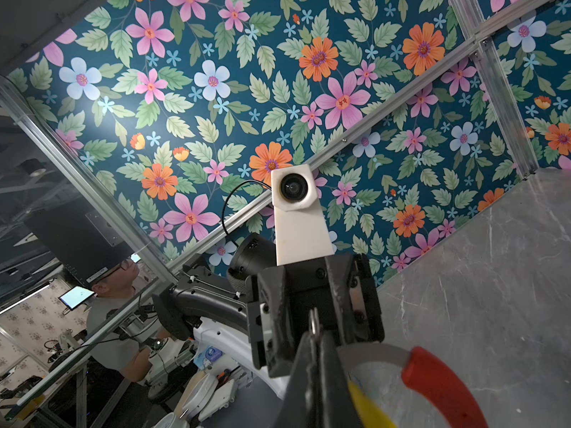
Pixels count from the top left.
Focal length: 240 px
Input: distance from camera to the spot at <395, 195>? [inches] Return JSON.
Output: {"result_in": 27}
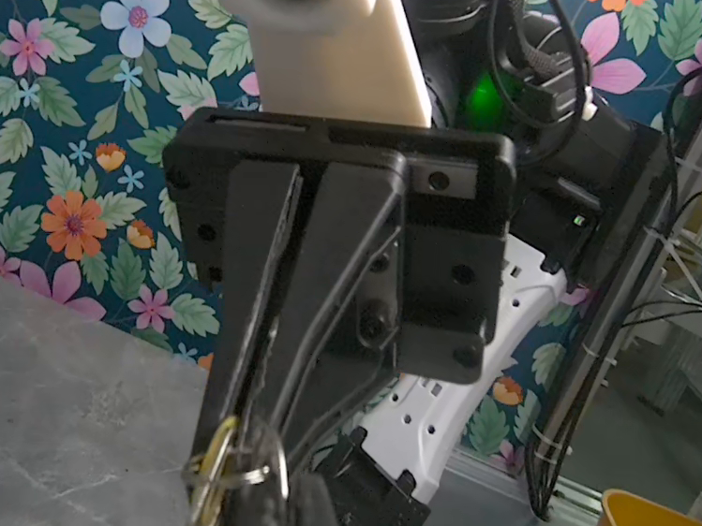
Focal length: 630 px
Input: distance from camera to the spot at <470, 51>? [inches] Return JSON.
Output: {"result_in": 11}
